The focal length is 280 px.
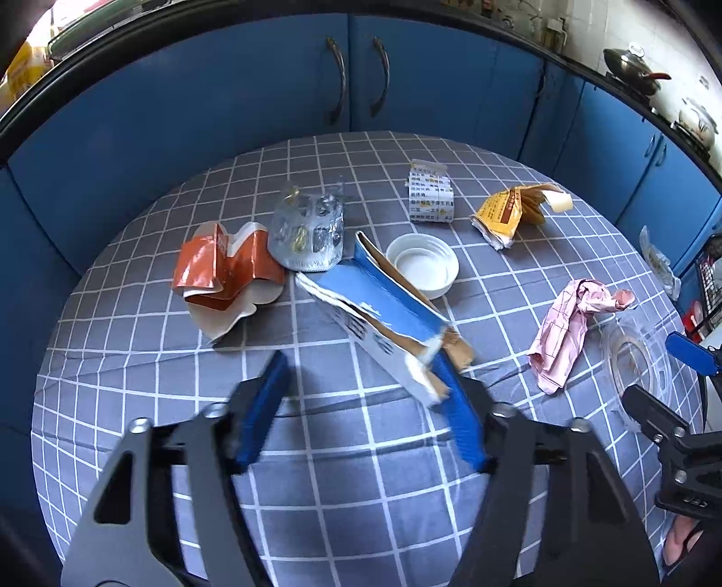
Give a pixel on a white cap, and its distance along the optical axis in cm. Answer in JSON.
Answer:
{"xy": [422, 267], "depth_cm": 15.5}

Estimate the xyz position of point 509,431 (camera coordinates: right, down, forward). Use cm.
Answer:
(4.3, 4.0, 6.4)

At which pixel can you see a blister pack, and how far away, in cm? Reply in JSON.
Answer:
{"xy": [309, 239], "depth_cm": 15.8}

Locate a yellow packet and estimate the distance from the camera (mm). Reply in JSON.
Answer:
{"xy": [510, 216], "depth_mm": 160}

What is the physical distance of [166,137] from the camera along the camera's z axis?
0.586 feet

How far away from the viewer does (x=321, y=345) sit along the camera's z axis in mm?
131

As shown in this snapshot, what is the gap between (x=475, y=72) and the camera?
1.199 feet

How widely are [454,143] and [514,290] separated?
195mm

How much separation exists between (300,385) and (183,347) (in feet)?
0.23

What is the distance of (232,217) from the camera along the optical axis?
0.18 metres

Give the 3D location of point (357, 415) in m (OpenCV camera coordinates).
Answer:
(-0.001, 0.054, 0.112)

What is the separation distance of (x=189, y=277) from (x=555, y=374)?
0.19 m

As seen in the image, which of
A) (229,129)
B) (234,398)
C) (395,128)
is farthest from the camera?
(395,128)

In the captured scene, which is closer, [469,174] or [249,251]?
[249,251]

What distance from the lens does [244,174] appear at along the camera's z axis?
0.22m

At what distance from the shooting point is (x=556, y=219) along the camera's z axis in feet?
0.64

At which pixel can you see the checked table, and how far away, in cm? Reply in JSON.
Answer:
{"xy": [135, 361], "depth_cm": 11.8}

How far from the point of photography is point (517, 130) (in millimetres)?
642

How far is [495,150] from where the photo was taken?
2.070ft

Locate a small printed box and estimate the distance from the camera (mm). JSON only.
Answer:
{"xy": [429, 198], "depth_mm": 169}

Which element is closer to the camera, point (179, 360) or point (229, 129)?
point (179, 360)

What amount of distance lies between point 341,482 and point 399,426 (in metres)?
0.04

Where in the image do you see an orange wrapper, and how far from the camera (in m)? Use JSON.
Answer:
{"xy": [221, 270], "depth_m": 0.117}
